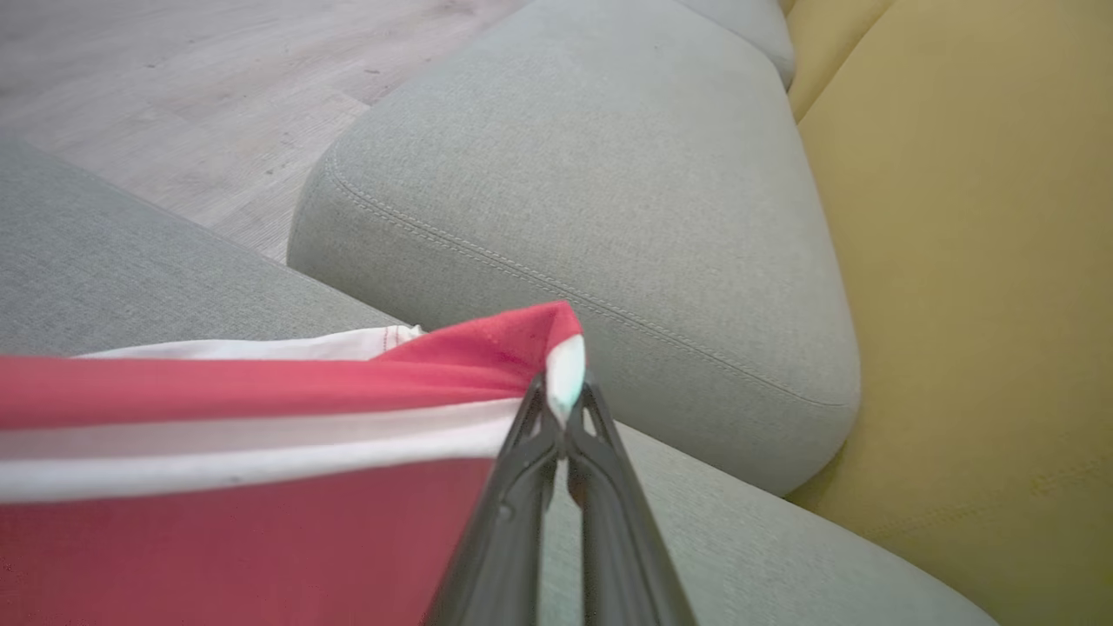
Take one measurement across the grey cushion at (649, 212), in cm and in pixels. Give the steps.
Physical size ≈ 50.5 cm
Edges: (394, 92), (846, 305)
Apparent size = sqrt((846 - 394)^2 + (305 - 92)^2) = 500 px
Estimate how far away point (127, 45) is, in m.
0.834
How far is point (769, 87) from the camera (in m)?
0.814
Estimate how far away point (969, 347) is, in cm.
35.4
